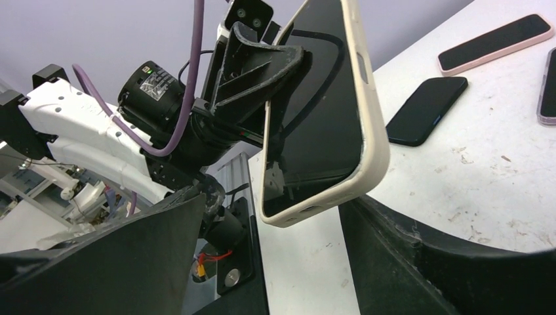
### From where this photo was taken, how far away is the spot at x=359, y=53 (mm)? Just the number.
127

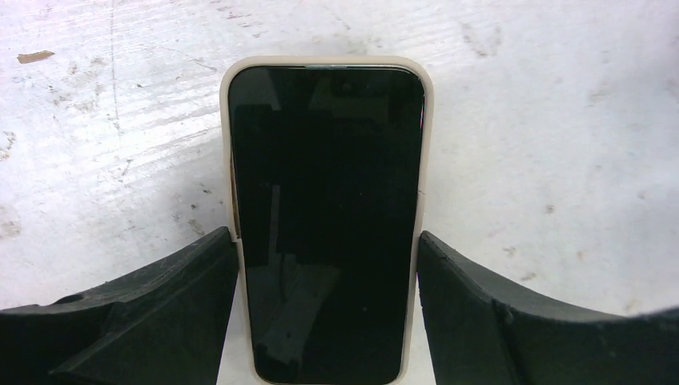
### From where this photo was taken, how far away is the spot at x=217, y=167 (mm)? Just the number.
161

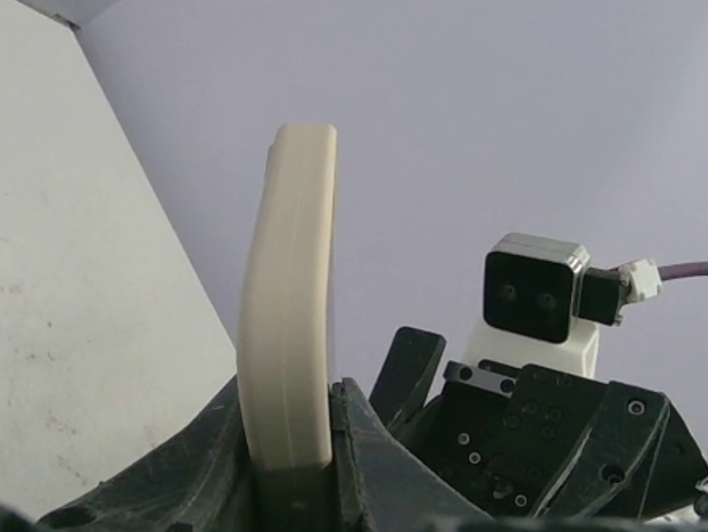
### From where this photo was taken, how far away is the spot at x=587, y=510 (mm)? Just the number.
234

